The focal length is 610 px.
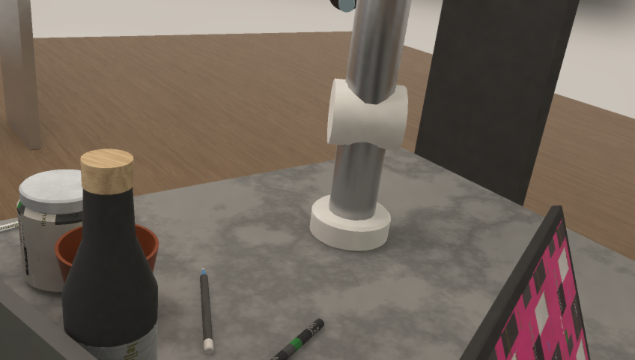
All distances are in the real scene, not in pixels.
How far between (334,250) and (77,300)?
16.46 inches

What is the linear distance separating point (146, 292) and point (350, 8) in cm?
84.7

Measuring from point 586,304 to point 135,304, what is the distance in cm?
54.2

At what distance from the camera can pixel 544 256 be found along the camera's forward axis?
0.413m

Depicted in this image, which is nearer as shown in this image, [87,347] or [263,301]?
[87,347]

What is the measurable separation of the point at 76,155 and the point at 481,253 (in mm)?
2292

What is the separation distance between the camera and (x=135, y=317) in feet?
1.257

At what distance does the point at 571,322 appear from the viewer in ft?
1.498

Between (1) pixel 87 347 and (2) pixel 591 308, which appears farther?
(2) pixel 591 308

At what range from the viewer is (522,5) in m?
1.378

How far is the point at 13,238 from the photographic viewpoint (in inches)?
27.48

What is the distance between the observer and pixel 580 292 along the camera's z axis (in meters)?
0.730

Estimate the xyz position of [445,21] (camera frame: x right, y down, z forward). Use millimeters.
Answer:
(328, -406, 1558)

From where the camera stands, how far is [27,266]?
0.604m

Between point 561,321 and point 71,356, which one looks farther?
point 561,321

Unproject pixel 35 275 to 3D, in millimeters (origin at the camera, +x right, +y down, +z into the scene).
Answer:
(-279, 95, 602)

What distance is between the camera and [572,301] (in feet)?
1.529
